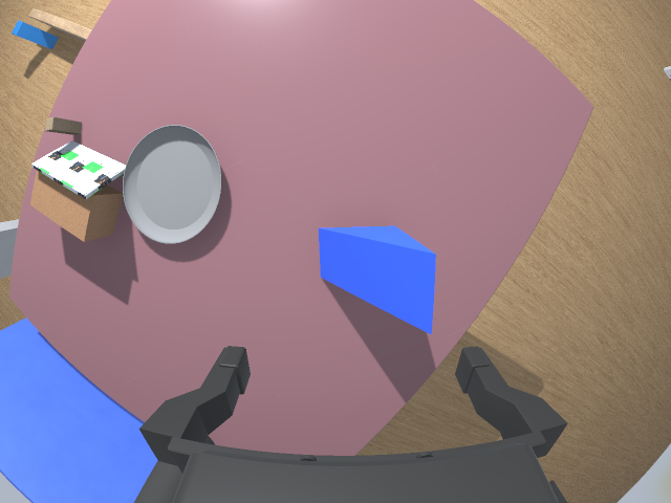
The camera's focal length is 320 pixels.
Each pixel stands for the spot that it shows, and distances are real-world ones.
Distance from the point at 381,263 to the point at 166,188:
28.2 cm
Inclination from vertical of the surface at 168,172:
90°
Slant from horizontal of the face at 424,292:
61°
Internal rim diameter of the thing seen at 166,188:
14.4 cm
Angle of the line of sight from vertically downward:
11°
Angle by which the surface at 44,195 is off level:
0°
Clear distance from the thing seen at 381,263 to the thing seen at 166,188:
12.0 cm
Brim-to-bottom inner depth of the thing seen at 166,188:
1.2 cm
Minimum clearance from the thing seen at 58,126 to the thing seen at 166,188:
12.7 cm
